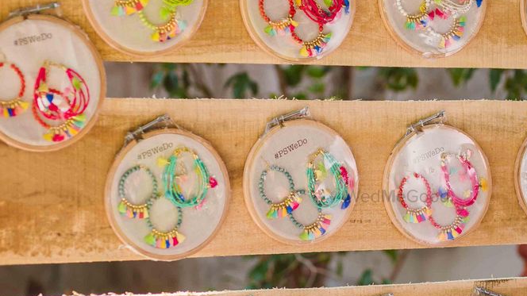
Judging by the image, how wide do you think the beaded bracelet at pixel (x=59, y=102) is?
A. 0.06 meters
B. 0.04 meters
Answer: A.
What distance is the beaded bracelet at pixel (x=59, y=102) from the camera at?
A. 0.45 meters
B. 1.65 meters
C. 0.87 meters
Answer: B.
